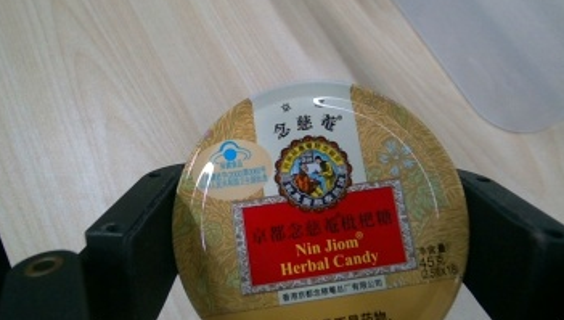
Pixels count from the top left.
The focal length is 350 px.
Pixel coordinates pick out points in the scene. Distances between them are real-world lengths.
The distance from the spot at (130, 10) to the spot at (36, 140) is 88 millimeters.
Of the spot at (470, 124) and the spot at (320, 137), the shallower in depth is the spot at (320, 137).
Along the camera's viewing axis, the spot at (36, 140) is 176 millimeters out.
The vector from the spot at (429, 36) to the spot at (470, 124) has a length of 55 millimeters.
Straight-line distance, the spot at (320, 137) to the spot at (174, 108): 124 millimeters.
